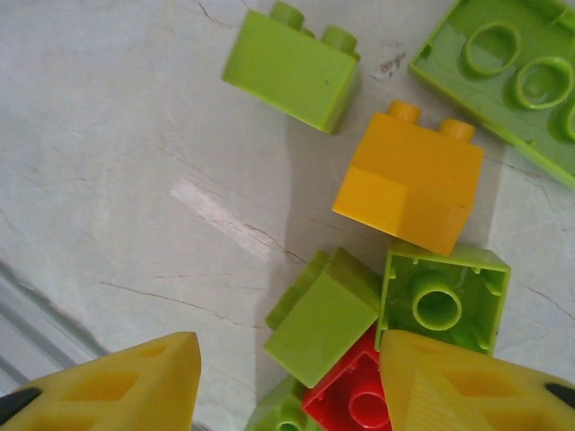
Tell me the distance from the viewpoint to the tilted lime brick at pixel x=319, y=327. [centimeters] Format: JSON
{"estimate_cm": 9.9}

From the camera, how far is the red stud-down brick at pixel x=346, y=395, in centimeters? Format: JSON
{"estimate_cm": 11.4}

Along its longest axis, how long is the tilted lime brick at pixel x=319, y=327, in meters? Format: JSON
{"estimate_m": 0.041}

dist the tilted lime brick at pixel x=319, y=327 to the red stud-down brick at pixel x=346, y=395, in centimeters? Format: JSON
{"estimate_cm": 3.3}

